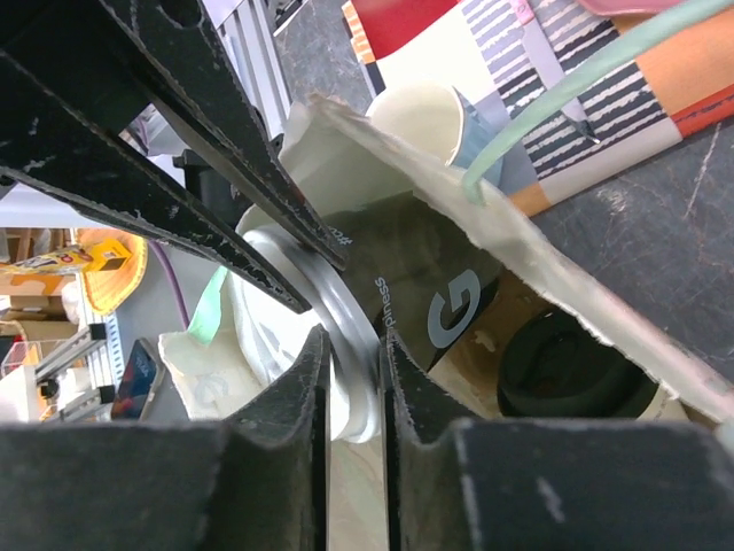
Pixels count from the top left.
Now find how far the point at x=102, y=367 is from the point at x=268, y=373. Give it in metres.
0.734 m.
what depth is the point at x=302, y=36 at
Give it in metres.
0.528 m.
Camera-wise, the point at x=102, y=367 or the point at x=205, y=284, which is closer?
The point at x=205, y=284.
Estimate the camera's range to the point at x=567, y=465. Give it in metres.
0.032 m.
